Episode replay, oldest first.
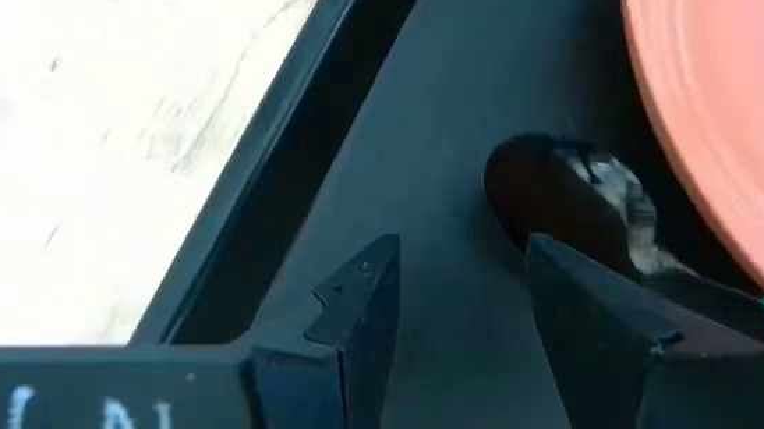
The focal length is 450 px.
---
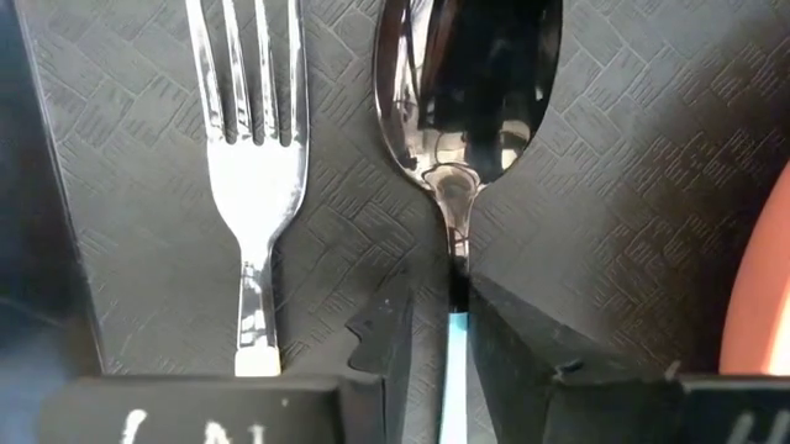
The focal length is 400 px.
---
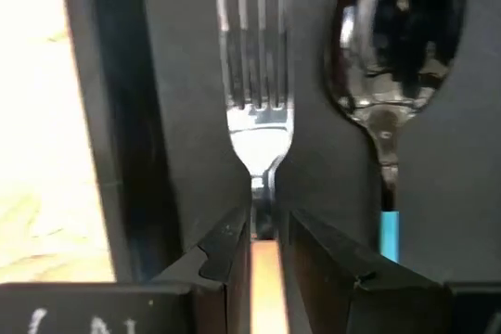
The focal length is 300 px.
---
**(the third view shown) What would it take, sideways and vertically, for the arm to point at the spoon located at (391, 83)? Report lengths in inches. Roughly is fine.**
Shift it 2 inches right and 2 inches up.

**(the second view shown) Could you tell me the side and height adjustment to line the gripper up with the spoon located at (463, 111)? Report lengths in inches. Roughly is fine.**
0 inches right and 2 inches up, roughly.

